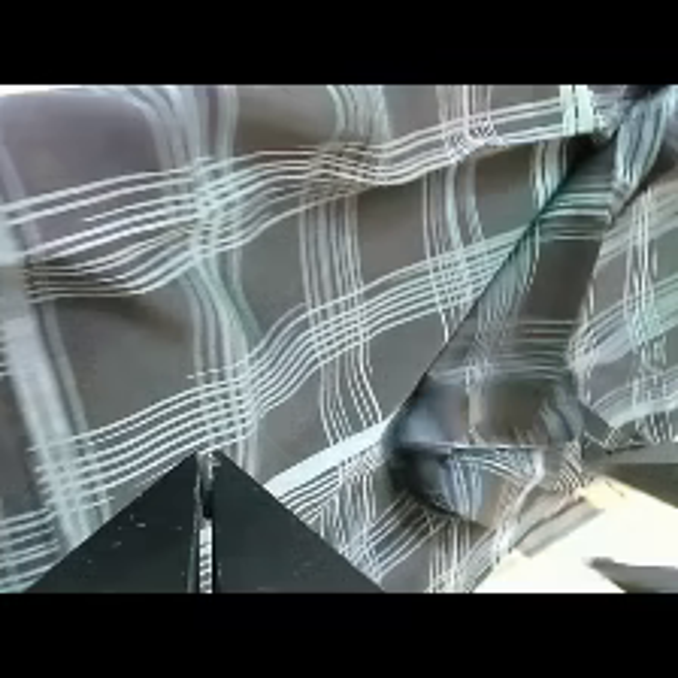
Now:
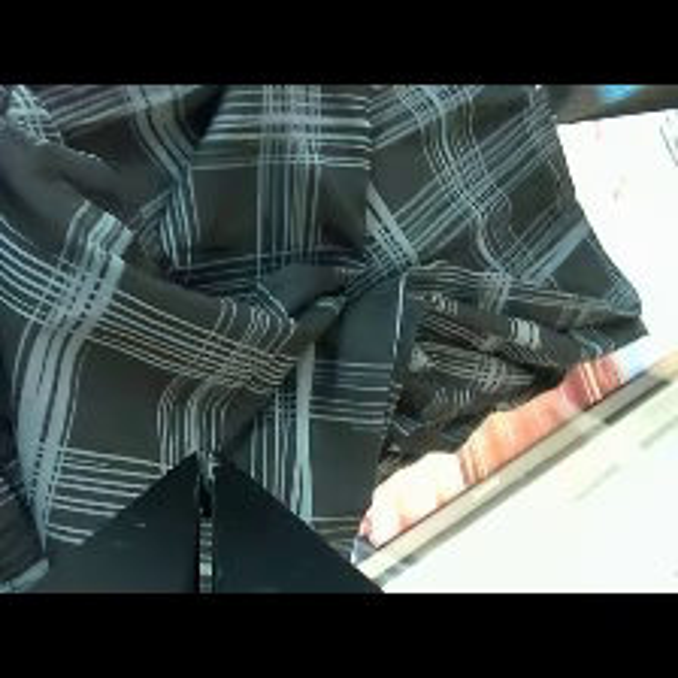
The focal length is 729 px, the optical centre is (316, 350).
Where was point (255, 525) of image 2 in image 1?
on the gripper
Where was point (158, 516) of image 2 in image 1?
on the gripper
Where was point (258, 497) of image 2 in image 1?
on the gripper
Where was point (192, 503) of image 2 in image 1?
on the gripper
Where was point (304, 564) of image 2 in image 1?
on the gripper
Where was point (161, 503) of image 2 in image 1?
on the gripper
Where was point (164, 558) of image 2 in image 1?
on the gripper
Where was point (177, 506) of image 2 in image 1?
on the gripper
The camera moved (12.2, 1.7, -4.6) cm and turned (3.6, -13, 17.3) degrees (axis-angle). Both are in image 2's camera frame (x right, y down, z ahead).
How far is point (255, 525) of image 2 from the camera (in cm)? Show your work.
In image 1: it moves with the camera, so can't triangulate
Depth by eye ≈ 12.0 cm
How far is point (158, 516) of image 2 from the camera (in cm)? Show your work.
In image 1: it moves with the camera, so can't triangulate
Depth by eye ≈ 12.4 cm
